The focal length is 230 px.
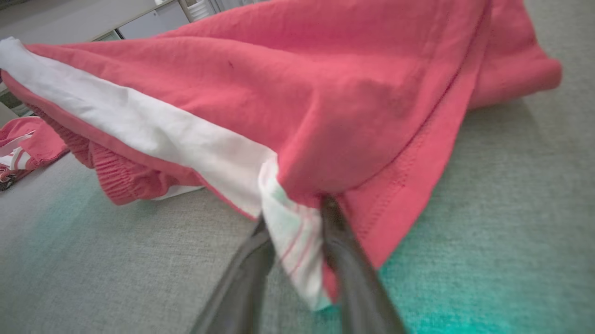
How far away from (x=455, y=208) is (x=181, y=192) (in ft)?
0.488

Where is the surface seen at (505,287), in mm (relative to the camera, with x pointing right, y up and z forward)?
(65, -32, 69)

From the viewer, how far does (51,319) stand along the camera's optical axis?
12.7 cm

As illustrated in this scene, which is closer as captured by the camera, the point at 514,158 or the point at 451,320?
the point at 451,320

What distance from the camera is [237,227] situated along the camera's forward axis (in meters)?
0.116

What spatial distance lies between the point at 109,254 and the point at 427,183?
0.593ft

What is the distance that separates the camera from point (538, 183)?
8.3 cm

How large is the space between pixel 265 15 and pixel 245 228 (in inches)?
4.58

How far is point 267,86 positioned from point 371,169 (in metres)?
0.058

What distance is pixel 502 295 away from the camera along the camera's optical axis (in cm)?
6.8

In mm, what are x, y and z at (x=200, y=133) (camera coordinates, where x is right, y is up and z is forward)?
(-47, 25, 110)

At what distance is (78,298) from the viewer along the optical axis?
0.128 meters

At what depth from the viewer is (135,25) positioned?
1.907 m

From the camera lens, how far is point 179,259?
0.385 ft

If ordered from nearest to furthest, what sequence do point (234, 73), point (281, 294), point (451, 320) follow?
point (451, 320) < point (281, 294) < point (234, 73)

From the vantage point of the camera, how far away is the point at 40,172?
0.286 m

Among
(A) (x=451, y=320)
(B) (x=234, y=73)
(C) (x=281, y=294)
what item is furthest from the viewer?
(B) (x=234, y=73)

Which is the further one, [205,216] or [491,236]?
[205,216]

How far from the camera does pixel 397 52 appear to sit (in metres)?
0.104

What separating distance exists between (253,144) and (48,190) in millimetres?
282

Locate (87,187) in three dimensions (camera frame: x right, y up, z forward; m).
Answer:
(-0.193, -0.001, 0.204)

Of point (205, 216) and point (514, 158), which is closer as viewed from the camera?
point (514, 158)

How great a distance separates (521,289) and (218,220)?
126mm
